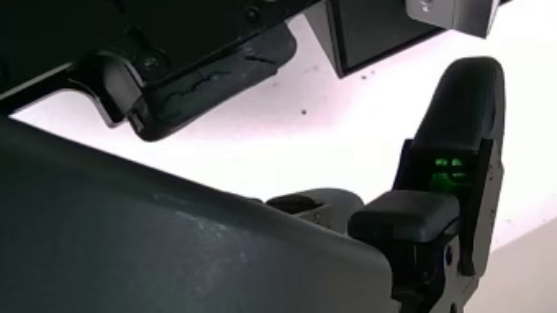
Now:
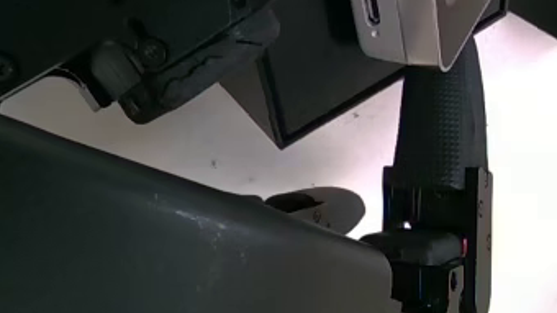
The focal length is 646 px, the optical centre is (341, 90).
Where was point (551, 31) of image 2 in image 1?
out of view
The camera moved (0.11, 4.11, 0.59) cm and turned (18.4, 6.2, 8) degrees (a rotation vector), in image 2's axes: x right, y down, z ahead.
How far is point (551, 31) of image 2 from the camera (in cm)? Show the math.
In image 1: out of view, so can't triangulate
Depth ≈ 23.5 cm
